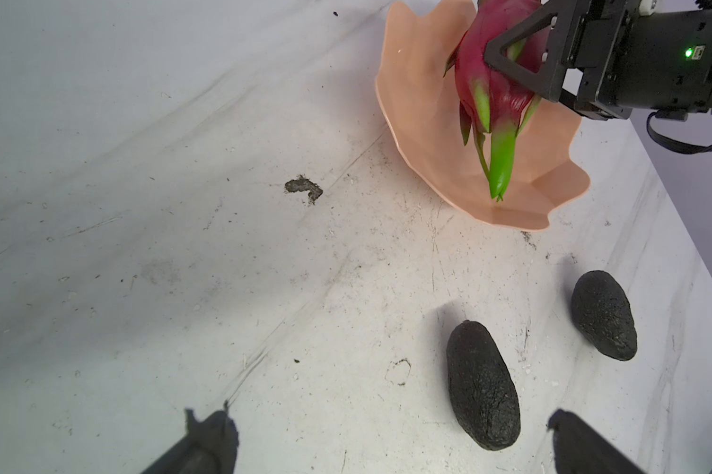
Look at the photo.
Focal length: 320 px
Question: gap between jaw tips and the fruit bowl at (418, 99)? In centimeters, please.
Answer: 29.3

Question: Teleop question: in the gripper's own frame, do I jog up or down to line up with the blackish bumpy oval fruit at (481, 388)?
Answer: down

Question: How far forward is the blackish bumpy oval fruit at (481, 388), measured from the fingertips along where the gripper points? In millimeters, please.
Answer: 111

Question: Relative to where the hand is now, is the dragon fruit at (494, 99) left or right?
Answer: right

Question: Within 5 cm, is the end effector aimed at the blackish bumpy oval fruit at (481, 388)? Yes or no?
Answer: no

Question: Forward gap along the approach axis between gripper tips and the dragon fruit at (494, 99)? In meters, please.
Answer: 0.211

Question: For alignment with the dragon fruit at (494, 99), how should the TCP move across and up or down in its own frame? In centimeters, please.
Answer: right: 7.5; up: 7.4

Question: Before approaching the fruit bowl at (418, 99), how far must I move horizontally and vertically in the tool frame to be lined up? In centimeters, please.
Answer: right: 2.0; up: 7.1

